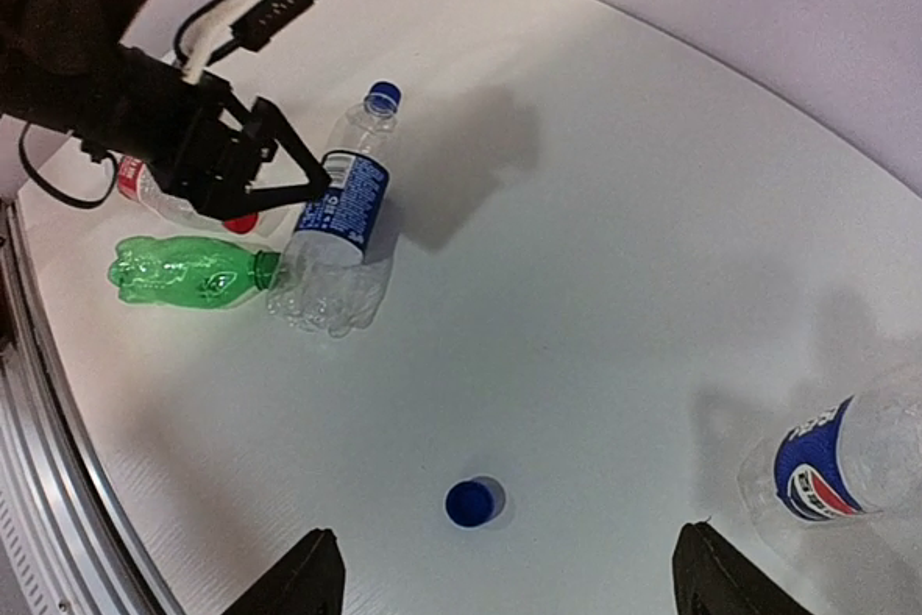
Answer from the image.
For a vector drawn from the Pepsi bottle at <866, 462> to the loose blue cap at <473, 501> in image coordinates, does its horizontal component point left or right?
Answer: left
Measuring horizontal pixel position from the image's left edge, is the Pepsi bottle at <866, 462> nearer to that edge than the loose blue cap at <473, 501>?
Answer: no
